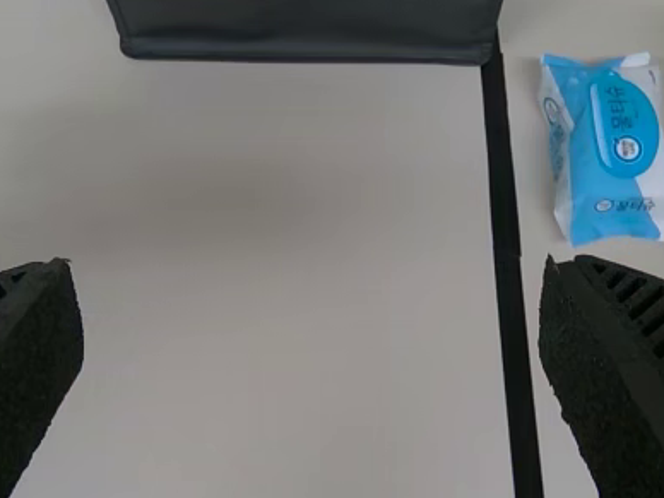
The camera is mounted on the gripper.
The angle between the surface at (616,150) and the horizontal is 6°.
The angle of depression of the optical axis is 67°.
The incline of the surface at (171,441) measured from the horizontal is 0°.
